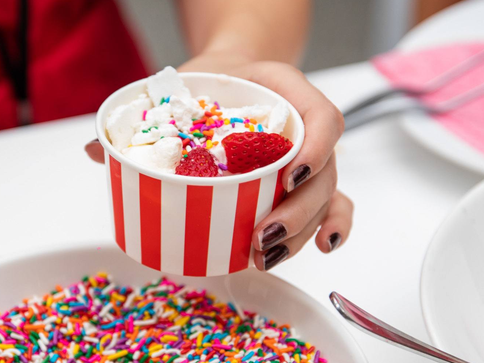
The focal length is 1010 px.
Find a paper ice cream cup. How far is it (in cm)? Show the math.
Position in the image: (193, 202)
Endpoints: (142, 263), (267, 90)
Span in pixels = √((267 - 142)² + (263 - 90)²) = 213 px
Real span ≈ 8.6 cm
Depth = focal length × real span / span in pixels = 1010 × 8.6 / 213 = 40.8 cm
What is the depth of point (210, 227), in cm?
40.1
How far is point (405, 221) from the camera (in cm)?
54.8
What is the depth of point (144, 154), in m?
0.401
